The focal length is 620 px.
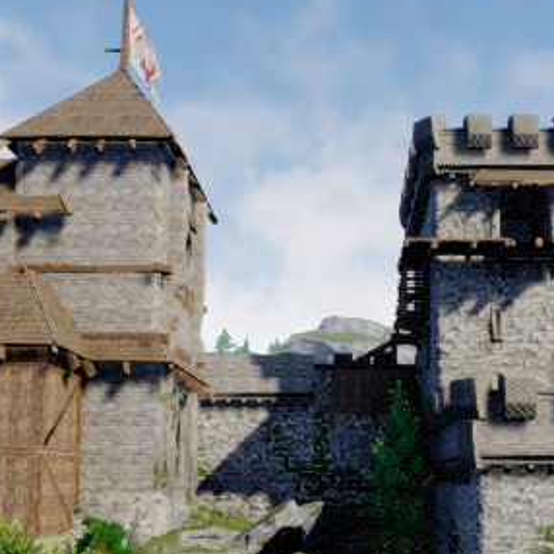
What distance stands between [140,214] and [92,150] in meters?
3.41

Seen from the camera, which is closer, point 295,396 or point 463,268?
point 463,268

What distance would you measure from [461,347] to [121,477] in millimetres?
18508

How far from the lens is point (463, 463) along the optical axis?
25.1 meters

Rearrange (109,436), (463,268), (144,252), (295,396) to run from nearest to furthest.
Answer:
(109,436) < (144,252) < (463,268) < (295,396)

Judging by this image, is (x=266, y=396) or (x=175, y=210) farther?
(x=266, y=396)

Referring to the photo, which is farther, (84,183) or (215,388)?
(215,388)

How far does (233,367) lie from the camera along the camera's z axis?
4078 cm

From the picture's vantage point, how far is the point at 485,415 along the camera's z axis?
25.4m

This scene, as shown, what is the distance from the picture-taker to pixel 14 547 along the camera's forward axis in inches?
413

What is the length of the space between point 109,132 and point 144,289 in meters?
6.59

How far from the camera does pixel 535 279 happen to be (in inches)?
1298

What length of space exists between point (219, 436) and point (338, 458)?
7840 millimetres

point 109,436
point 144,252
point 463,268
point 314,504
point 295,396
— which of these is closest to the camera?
point 109,436

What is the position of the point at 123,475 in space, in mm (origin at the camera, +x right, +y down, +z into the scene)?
(-5899, 7643, 23599)

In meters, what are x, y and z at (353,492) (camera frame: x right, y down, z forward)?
(4.85, 13.79, 37.74)

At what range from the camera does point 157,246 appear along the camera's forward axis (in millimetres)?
26446

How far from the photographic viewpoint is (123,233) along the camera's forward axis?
26.7 metres

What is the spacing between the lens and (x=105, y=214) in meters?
27.1

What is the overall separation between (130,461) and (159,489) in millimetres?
1516

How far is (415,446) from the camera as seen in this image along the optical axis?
32.8 meters

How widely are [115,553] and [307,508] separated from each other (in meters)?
11.2

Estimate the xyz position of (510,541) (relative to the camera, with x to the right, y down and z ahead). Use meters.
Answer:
(9.95, 11.18, 23.97)
